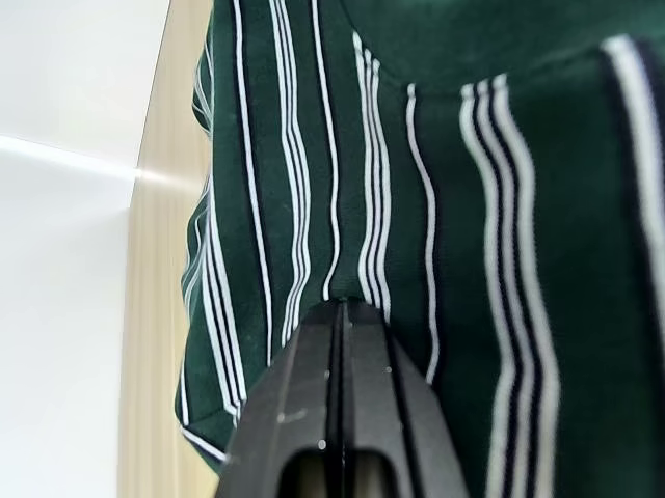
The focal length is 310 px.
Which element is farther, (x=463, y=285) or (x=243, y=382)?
(x=243, y=382)

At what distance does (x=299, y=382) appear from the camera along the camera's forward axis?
6.0 centimetres

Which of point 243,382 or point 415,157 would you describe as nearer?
point 415,157

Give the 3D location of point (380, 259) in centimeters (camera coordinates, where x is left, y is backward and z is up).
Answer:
(-1.2, -8.7, 0.3)

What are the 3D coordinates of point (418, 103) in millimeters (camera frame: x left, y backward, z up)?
(-20, -77, 41)

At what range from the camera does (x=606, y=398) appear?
0.172 ft

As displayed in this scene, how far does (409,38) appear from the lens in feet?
0.257

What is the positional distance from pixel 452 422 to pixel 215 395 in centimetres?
10.6

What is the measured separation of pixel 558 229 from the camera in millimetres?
57

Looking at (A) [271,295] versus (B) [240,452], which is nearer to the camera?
(B) [240,452]

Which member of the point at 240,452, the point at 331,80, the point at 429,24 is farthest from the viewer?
the point at 331,80

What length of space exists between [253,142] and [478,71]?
94 mm

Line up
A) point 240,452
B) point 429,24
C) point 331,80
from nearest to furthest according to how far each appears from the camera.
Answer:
point 240,452 → point 429,24 → point 331,80

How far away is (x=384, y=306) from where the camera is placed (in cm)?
8.6

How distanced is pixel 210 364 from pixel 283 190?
82 millimetres

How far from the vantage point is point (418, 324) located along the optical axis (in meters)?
0.078

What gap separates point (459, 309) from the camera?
71 millimetres

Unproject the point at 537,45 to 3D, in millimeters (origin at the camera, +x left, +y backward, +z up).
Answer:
(-38, -58, 42)

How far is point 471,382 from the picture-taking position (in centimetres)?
6.8

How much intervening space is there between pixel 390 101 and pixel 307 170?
4.1cm

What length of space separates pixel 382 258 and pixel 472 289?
2.6cm

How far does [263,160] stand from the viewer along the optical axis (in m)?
0.131

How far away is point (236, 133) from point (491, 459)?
0.144 metres
